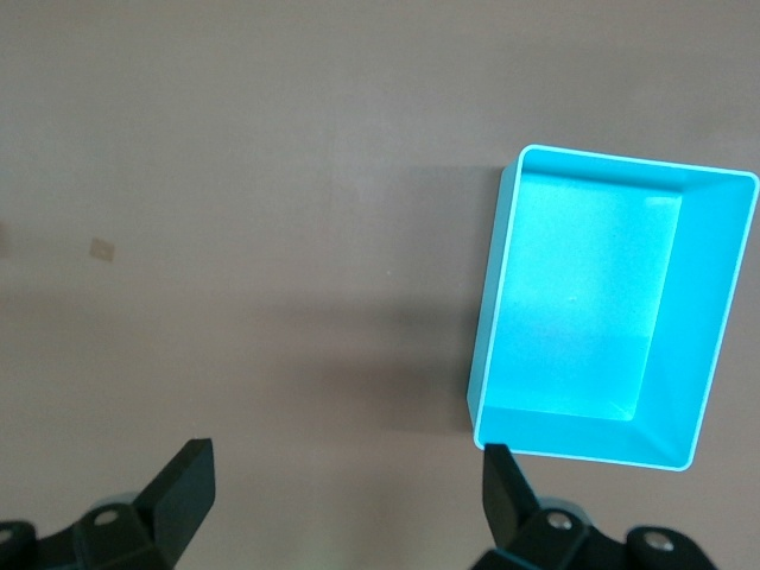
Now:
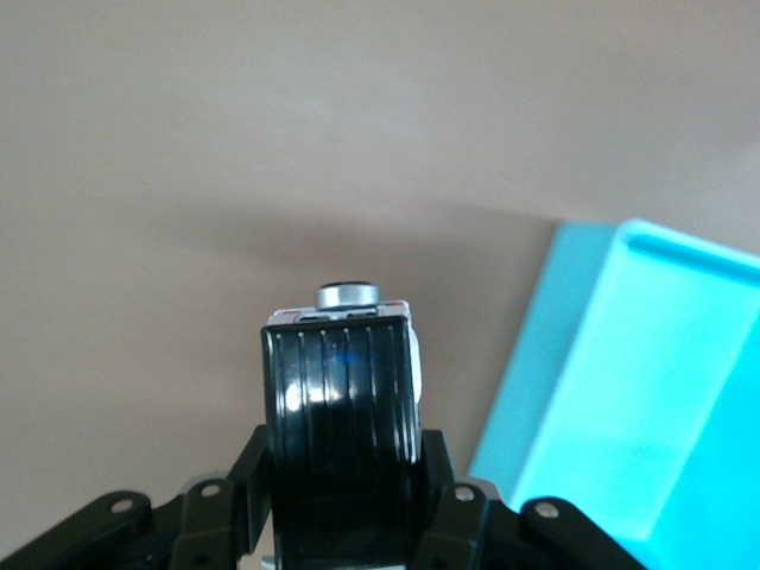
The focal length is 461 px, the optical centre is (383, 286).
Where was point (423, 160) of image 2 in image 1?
[397, 140]
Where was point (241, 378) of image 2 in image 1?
[294, 309]
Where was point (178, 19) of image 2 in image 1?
[232, 78]
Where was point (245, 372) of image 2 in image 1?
[296, 305]
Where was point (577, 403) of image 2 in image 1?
[546, 305]
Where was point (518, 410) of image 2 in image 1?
[489, 302]
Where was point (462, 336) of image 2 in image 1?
[446, 261]
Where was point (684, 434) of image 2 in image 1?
[643, 323]
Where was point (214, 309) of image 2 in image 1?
[271, 262]
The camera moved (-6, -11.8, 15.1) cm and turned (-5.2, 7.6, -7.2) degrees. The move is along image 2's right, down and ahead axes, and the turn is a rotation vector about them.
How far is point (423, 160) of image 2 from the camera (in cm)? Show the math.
Match in image 1: (397, 140)
Lens distortion: small
Corrected for the turn = (397, 140) rotated by (5.2, -7.6, 7.2) degrees = (357, 91)
Disparity in y = 91 - 160 = -69 px
Pixels from centre = 91 - 286 = -195 px
Depth = (focal length × move down - pixels from centre × move ahead) / disparity = (461 × (-11.8) - (-195) × 15.1) / (-69) = (-5439.8 - (-2944.5)) / (-69) = -2495.3 / (-69) = 36.2 cm
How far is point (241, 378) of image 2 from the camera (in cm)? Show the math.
Match in image 1: (294, 309)
Lens distortion: small
Corrected for the turn = (294, 309) rotated by (5.2, -7.6, 7.2) degrees = (229, 252)
Disparity in y = 252 - 378 = -126 px
Pixels from centre = 252 - 286 = -34 px
Depth = (focal length × move down - pixels from centre × move ahead) / disparity = (461 × (-11.8) - (-34) × 15.1) / (-126) = (-5439.8 - (-513.4)) / (-126) = -4926.4 / (-126) = 39.1 cm
